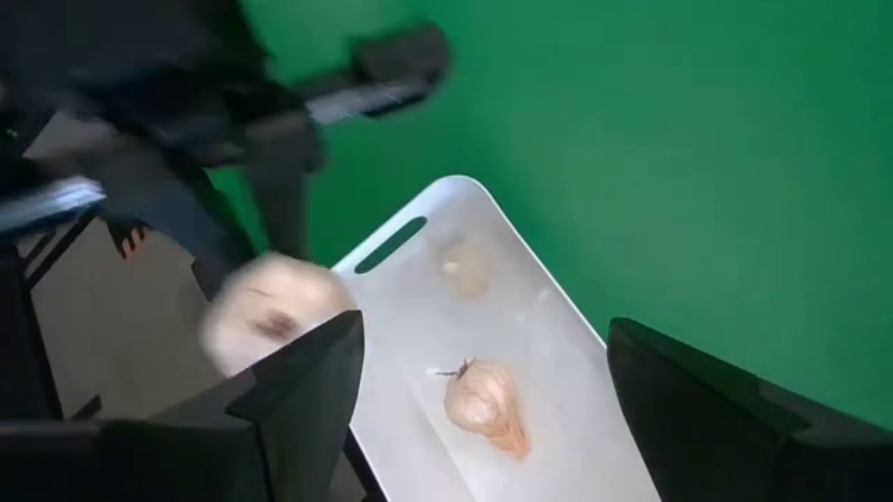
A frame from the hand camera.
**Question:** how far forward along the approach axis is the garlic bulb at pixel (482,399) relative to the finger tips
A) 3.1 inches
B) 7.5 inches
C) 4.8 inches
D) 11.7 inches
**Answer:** C

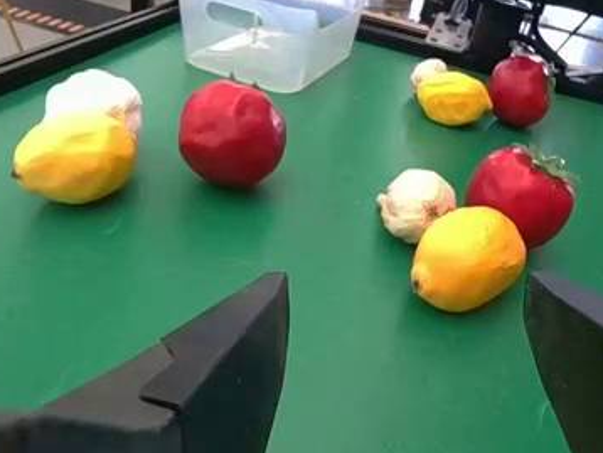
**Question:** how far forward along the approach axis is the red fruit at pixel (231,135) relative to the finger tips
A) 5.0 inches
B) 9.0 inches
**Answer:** B

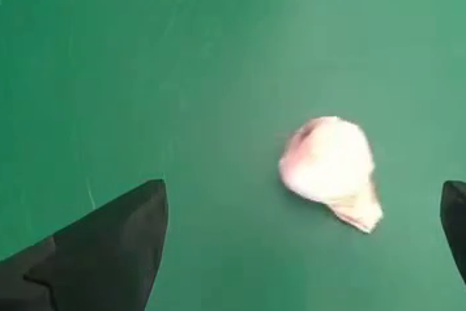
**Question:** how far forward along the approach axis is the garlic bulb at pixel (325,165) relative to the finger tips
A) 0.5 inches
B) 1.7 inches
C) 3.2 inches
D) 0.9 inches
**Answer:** C

